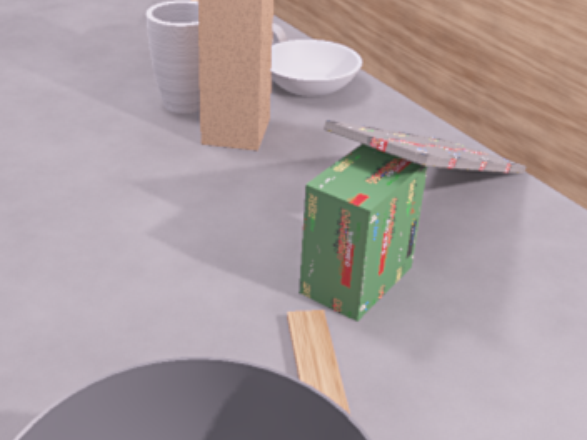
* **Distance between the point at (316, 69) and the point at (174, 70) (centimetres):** 15.7
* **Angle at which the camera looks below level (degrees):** 35
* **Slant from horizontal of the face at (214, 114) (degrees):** 90
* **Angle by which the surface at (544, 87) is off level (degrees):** 90
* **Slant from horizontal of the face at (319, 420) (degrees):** 86
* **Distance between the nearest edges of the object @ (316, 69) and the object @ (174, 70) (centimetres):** 4.8
